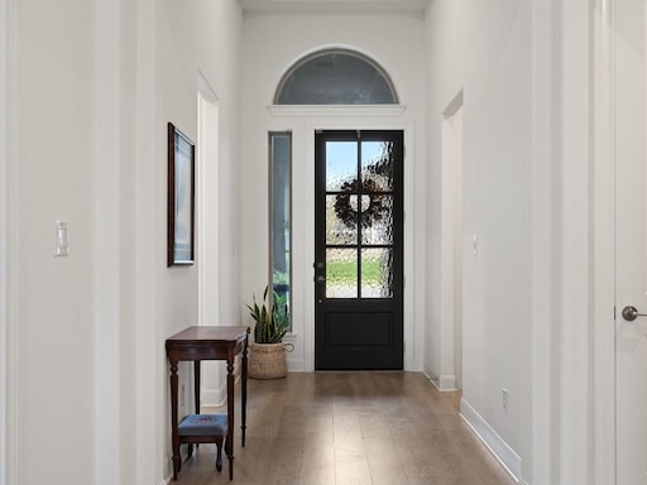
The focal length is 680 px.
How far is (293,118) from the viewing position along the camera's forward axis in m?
6.44

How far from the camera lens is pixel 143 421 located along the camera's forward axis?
290 cm

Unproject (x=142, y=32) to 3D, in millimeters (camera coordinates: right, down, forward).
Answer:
(-760, -882, 2893)

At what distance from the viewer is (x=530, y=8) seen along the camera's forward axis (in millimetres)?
2946

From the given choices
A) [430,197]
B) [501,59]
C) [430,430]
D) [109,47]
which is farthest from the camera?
[430,197]

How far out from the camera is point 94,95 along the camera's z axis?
2.60m

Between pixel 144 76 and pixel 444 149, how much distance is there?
314cm

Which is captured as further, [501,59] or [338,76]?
[338,76]

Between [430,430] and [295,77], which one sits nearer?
[430,430]

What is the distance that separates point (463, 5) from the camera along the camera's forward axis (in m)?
4.70

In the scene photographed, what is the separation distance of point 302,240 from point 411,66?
1.94 meters

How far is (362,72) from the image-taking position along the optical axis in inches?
258

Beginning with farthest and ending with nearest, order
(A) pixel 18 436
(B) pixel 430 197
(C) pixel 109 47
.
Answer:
(B) pixel 430 197
(C) pixel 109 47
(A) pixel 18 436

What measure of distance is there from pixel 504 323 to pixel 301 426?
1580mm

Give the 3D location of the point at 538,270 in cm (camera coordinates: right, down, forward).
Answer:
(89, 12, 282)

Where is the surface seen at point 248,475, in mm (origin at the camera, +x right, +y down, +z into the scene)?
(-381, 1182, 3469)

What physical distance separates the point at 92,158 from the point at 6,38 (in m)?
0.73

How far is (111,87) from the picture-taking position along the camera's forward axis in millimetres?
2620

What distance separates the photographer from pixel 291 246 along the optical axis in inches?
255

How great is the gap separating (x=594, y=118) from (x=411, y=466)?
201 cm

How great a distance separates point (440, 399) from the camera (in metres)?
5.23

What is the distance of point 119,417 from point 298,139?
417cm

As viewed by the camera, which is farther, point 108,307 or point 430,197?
point 430,197
